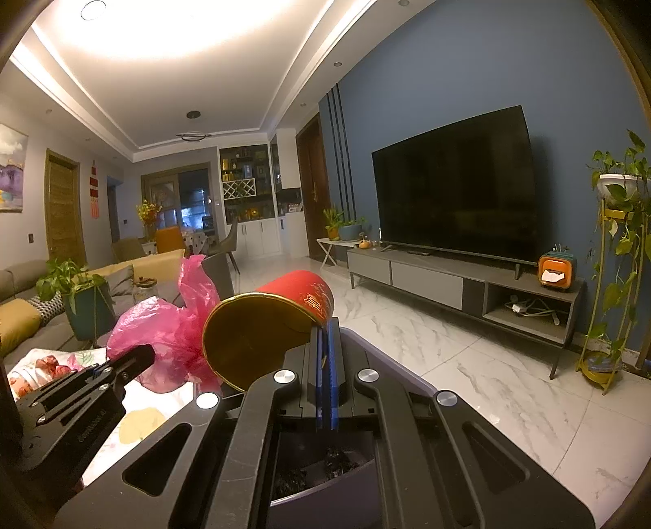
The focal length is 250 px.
Q1. What's the range from the camera to the surface at (261, 268)? Tell me briefly.
A1. The depth is 13.1 ft.

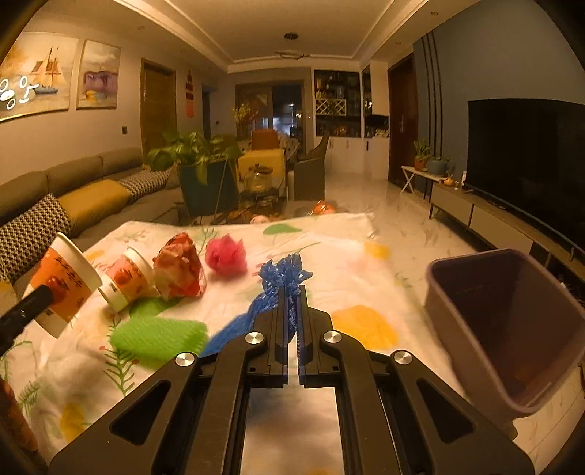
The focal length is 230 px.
Q2. What's the range from the camera to the surface at (460, 204)? Tell me briefly.
A2. The depth is 4.8 ft.

